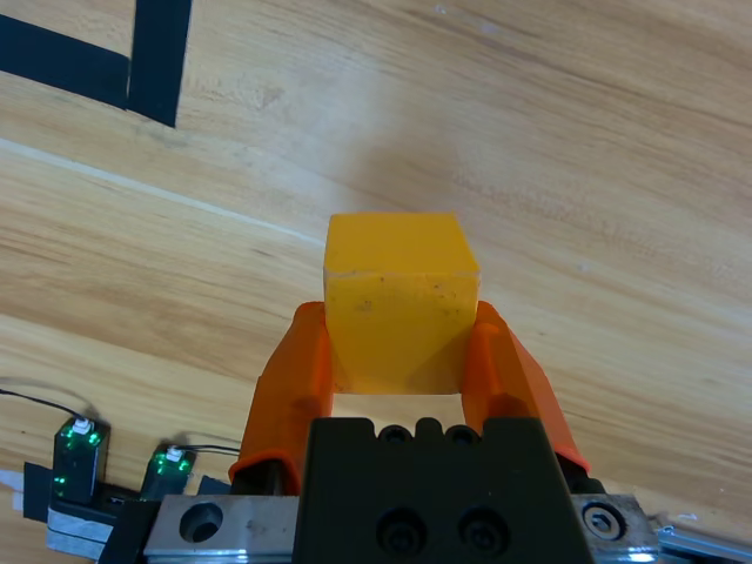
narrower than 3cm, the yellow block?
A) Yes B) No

B

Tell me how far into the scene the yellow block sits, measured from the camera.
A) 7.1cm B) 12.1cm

B

